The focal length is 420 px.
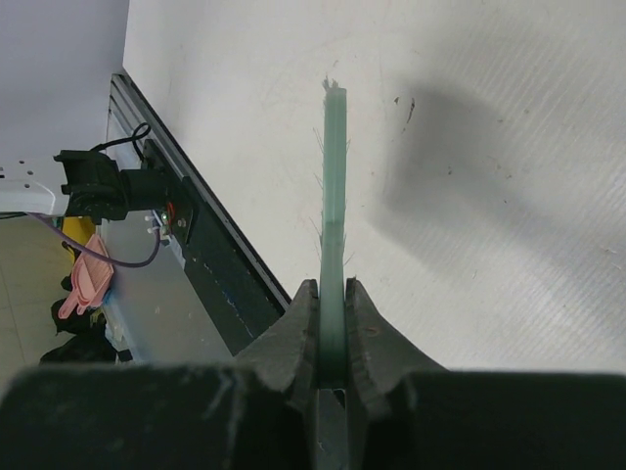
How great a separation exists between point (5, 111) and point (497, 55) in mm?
830

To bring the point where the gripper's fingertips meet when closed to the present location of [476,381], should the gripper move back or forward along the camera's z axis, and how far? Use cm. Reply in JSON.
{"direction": "back", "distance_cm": 11.6}

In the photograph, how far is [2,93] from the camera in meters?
0.741

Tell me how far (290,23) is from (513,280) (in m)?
0.308

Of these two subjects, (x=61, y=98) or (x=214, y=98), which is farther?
(x=61, y=98)

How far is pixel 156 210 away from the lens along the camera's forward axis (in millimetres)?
665

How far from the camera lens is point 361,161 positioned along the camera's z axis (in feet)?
1.156

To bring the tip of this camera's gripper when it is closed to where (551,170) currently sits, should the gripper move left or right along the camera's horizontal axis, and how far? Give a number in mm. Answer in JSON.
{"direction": "right", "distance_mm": 131}

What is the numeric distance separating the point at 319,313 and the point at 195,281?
21.38 inches

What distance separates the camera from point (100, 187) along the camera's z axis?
581 mm

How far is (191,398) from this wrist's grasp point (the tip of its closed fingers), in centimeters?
11.7

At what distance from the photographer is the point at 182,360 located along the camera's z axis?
0.703 metres

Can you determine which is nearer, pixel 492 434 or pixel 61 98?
pixel 492 434

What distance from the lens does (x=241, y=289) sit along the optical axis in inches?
21.03

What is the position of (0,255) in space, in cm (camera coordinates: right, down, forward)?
(-211.2, 13.6, 296.7)

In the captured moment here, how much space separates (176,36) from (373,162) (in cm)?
40.6

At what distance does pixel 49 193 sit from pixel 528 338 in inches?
21.96

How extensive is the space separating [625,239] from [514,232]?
2.35 inches

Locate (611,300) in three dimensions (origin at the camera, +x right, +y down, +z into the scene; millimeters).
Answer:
(164, 36, 220)

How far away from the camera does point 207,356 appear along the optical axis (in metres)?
0.627

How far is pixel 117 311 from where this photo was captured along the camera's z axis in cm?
96.7

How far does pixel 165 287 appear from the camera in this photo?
72.3 cm

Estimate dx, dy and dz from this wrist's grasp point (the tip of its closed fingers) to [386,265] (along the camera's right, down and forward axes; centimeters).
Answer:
(5.3, 0.6, 19.4)

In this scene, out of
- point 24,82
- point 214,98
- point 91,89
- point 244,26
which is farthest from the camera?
point 91,89

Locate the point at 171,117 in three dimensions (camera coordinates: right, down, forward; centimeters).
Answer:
(-20.7, -17.2, 63.4)

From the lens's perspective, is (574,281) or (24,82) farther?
(24,82)

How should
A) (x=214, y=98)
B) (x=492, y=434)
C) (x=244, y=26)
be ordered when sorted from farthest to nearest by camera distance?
(x=214, y=98), (x=244, y=26), (x=492, y=434)
